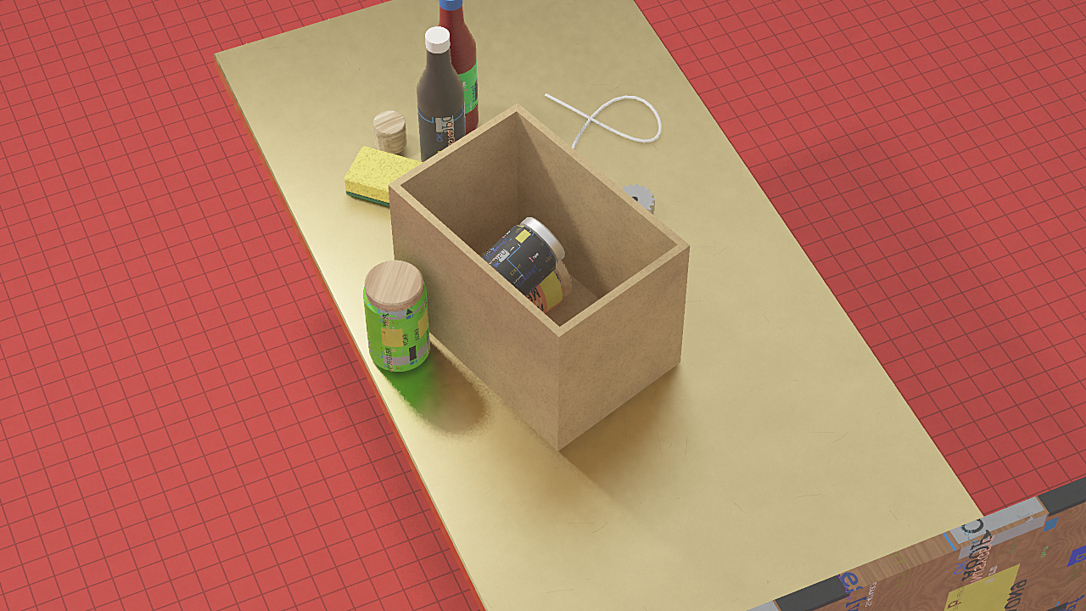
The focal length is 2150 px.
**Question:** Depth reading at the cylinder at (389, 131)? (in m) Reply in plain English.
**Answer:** The depth at the cylinder at (389, 131) is 2.80 m.

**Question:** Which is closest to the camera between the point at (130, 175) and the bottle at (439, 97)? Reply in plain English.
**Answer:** Checking the point at (130, 175) against the bottle at (439, 97), the one with less depth is the bottle at (439, 97).

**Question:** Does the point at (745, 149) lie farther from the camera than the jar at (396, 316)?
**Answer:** yep

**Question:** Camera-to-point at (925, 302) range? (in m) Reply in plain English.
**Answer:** The range from the camera to the point at (925, 302) is 3.53 m.

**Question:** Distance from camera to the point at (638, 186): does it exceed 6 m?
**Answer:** nope

